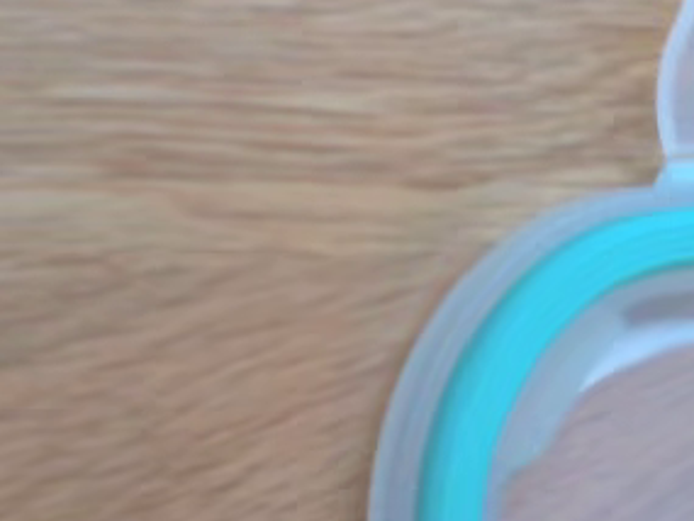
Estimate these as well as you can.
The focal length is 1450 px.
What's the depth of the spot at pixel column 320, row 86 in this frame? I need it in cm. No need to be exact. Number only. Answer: 15
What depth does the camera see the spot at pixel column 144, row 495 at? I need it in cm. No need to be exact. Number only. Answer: 14
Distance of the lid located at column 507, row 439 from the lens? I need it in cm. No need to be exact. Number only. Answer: 16
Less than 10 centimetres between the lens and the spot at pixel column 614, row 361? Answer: no
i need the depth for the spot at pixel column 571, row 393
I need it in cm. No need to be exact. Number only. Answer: 16
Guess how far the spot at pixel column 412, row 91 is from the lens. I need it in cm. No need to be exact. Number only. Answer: 15
